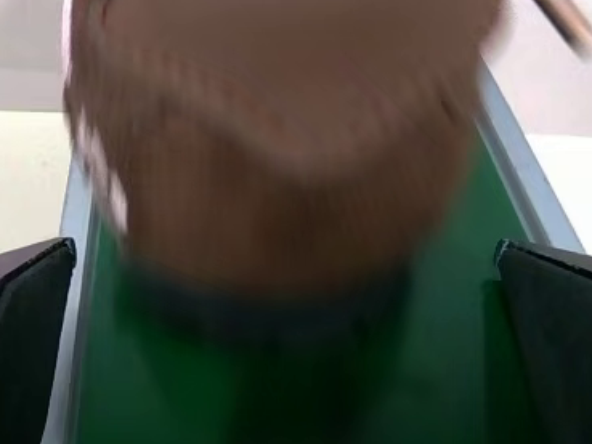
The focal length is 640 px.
Input: At what distance from the camera does the surface at 76,332 appear?
Options: 10.0 cm | 25.8 cm | 41.5 cm | 16.1 cm
Output: 10.0 cm
Input: Depth of the surface at 584,382 from the viewer?
Options: 8.2 cm | 4.0 cm
Output: 8.2 cm
Input: What's the z-distance of the surface at 76,375 from the camera?
Options: 15.7 cm | 25.7 cm | 9.6 cm
Output: 9.6 cm
Input: What distance is there between the surface at 377,369 and the surface at 76,375?
Options: 2.6 cm | 15.0 cm | 4.7 cm | 8.4 cm
Output: 4.7 cm
Input: Depth of the surface at 515,403 from the viewer?
Options: 4.7 cm | 20.1 cm | 9.7 cm
Output: 9.7 cm
Input: Give me the depth of the surface at 377,369.
Options: 9.8 cm | 2.2 cm | 20.7 cm | 4.7 cm
Output: 9.8 cm
